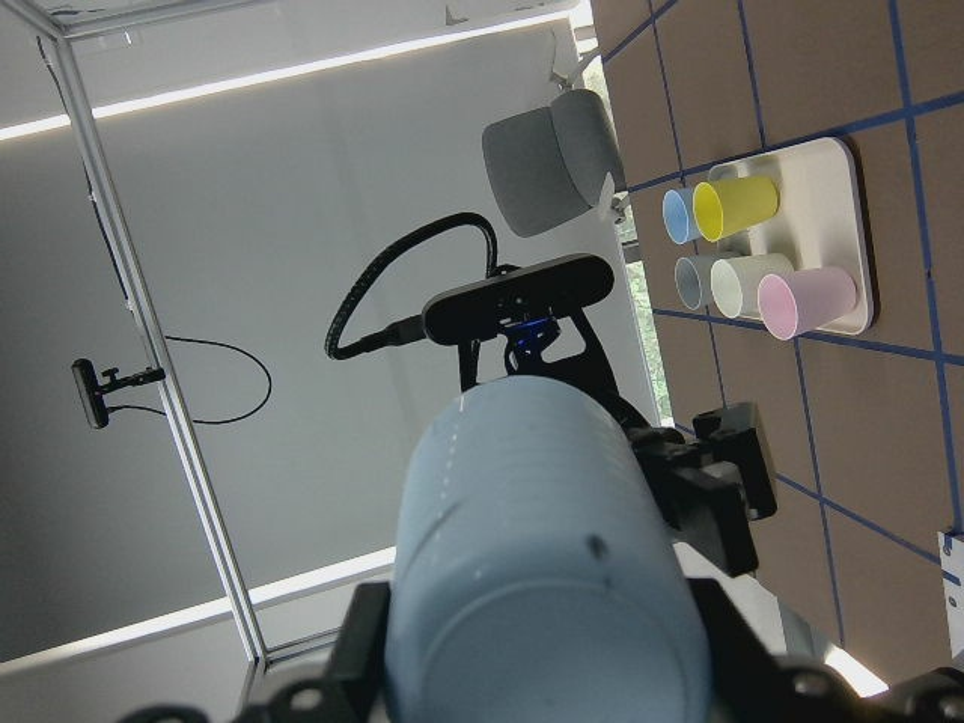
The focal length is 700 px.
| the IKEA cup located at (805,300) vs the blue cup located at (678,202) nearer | the IKEA cup |
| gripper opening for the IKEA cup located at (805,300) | 2.7 inches |
